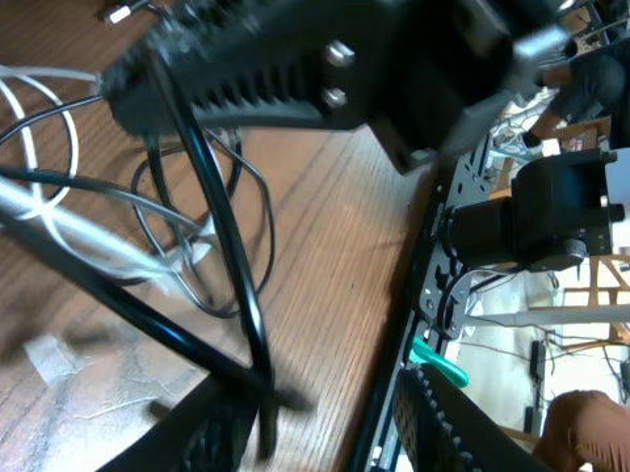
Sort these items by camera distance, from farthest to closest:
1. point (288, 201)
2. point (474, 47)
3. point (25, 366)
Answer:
1. point (288, 201)
2. point (25, 366)
3. point (474, 47)

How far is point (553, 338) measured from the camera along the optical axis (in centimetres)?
266.1

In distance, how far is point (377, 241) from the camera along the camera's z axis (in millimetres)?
393

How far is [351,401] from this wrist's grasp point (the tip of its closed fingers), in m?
0.261

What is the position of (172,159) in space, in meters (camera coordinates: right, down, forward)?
(-0.091, -0.049, 0.277)

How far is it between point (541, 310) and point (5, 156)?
2.459 metres

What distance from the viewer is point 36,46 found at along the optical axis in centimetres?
23.6

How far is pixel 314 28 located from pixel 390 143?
0.049 m

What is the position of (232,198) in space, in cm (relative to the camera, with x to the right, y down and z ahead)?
(-5.7, -2.6, 30.1)

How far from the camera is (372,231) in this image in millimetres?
392

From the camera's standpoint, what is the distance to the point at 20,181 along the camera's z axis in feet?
0.719

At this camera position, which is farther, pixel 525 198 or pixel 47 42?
pixel 525 198

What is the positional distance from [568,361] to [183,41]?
320.9cm

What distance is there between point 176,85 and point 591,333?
129.36 inches

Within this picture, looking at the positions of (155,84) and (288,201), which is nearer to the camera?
(155,84)

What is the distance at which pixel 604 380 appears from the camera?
9.641ft

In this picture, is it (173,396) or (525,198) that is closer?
(173,396)

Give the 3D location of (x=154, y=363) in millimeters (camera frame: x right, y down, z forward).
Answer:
(-91, 73, 245)

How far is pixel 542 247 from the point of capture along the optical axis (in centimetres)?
33.4

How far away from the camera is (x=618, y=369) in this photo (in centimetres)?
282.1

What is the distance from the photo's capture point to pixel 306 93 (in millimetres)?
128

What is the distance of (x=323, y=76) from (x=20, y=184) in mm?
182

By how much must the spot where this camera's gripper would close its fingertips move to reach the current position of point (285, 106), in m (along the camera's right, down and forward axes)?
(-0.011, -0.074, 0.036)

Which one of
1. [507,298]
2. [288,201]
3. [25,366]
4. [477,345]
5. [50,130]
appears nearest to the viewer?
[25,366]

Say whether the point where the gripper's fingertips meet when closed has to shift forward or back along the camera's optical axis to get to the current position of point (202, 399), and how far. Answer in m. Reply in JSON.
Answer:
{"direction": "back", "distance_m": 0.020}

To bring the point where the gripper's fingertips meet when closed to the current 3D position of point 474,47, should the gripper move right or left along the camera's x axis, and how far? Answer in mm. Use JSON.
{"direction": "right", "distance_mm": 36}

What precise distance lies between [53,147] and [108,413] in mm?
145
